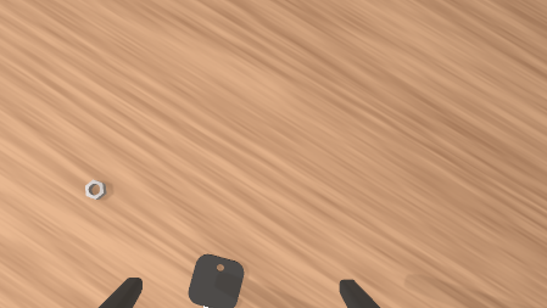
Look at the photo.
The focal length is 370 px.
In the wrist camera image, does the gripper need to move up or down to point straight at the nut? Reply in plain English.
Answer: To point right at the nut, the image-frame shift for the gripper is up.
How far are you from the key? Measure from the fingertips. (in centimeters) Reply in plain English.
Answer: The gap between the jaw tips and the key is about 4.5 cm.
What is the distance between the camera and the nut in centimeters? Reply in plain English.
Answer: Looking through the camera, the nut is about 20.6 cm away.
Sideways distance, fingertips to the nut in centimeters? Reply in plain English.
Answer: The lateral offset of the nut from the gripper fingertips is 8.3 cm left.
